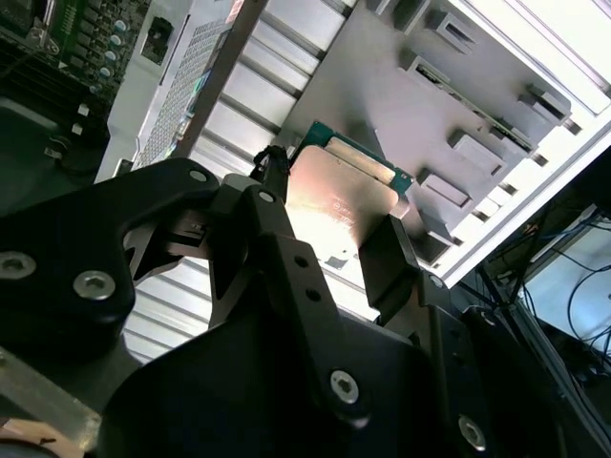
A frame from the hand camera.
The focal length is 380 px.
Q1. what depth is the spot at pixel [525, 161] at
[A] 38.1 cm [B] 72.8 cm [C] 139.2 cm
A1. A

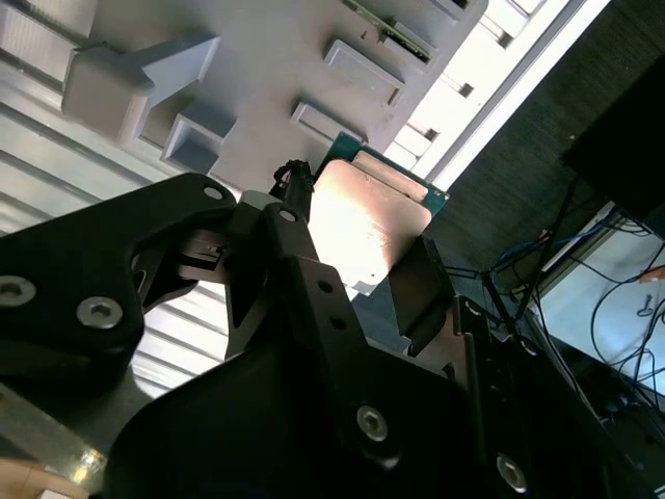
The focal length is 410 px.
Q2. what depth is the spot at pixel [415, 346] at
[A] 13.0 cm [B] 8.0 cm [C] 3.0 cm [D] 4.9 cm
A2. A

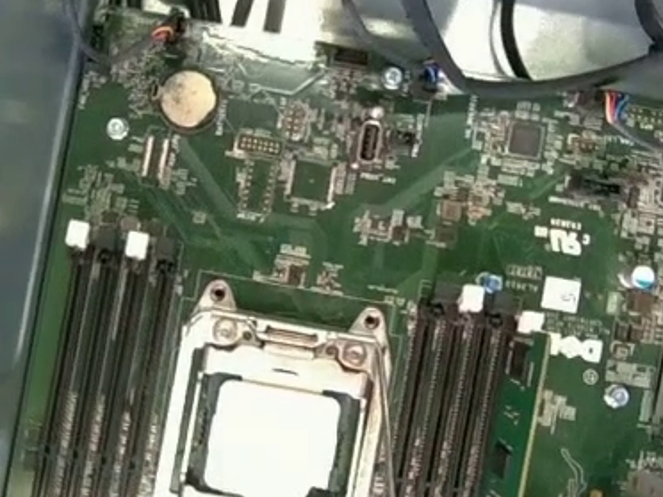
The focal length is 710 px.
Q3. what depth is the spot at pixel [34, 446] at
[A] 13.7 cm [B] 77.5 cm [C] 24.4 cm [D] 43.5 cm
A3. C

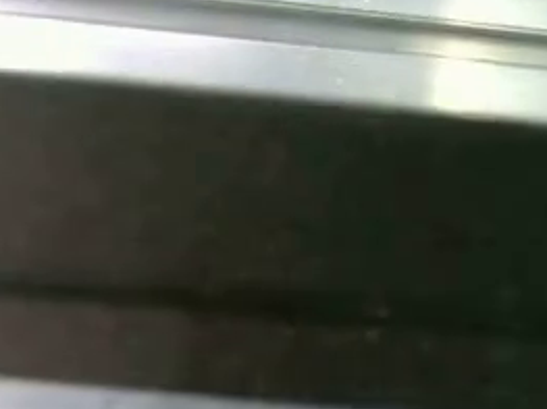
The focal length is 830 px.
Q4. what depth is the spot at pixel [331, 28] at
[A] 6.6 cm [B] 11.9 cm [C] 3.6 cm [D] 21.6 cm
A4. D

